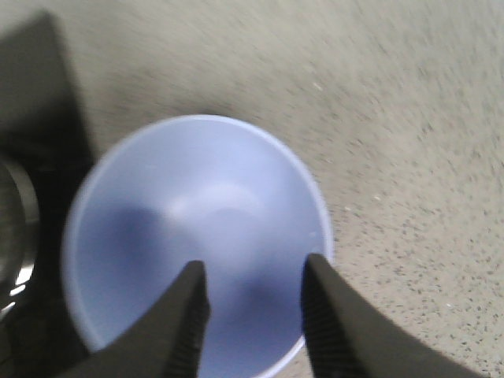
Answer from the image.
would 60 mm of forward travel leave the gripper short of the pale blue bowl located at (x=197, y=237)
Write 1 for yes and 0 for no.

1

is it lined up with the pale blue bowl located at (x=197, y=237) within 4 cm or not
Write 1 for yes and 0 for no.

0

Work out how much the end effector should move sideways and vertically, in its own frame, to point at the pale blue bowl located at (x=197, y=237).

left: 40 mm, down: 64 mm

